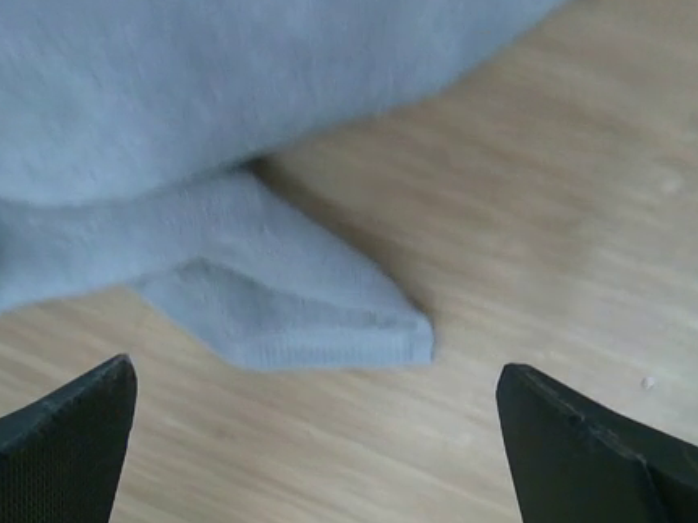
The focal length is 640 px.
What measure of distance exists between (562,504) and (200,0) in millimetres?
187

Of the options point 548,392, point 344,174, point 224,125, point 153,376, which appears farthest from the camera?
point 153,376

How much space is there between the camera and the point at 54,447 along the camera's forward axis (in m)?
0.100

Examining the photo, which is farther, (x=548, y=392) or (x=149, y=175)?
(x=149, y=175)

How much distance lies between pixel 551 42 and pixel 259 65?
0.096 m

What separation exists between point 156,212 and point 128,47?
5.4 centimetres

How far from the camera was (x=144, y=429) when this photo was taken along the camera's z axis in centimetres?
27.2

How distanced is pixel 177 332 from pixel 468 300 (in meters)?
0.118

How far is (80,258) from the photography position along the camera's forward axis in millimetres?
231

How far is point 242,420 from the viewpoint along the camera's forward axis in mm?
263

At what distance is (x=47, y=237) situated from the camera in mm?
234

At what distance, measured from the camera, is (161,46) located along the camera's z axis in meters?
0.211

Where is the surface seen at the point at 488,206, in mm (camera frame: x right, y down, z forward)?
(49, -19, 228)

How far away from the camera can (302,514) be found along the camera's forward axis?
268 mm

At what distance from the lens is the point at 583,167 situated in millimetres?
220

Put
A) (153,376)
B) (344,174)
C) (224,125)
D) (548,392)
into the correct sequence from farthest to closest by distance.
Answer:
(153,376)
(344,174)
(224,125)
(548,392)

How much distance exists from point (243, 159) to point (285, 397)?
0.316 ft

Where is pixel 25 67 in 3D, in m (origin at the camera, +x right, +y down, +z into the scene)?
(-0.104, -0.062, 0.204)

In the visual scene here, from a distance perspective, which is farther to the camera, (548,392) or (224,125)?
(224,125)

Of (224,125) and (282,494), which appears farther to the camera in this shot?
(282,494)

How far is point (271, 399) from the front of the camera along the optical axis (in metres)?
0.259

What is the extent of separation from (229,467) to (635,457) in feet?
0.699

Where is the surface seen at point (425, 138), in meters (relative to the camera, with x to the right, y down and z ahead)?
(0.027, -0.043, 0.226)
